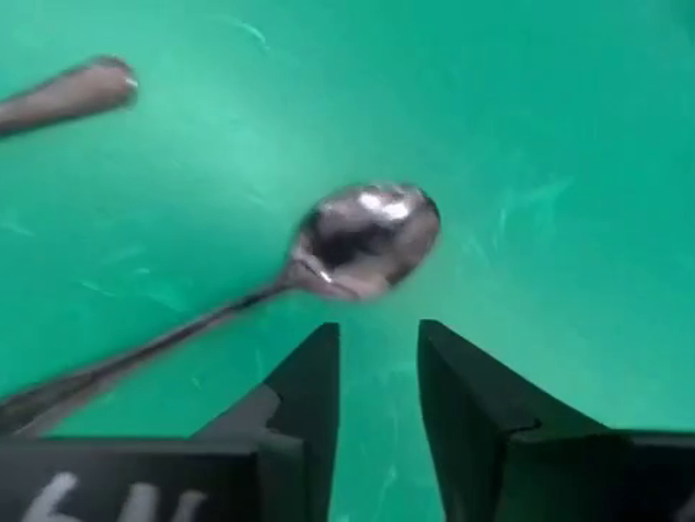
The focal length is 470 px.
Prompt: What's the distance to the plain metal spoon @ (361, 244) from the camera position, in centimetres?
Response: 17.3

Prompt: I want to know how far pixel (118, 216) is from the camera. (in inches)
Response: 6.5

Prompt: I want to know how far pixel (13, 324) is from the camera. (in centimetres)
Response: 15.9

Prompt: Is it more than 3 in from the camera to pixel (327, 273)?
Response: yes

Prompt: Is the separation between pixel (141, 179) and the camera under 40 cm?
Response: yes

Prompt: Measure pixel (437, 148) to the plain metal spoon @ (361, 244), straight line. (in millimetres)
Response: 51

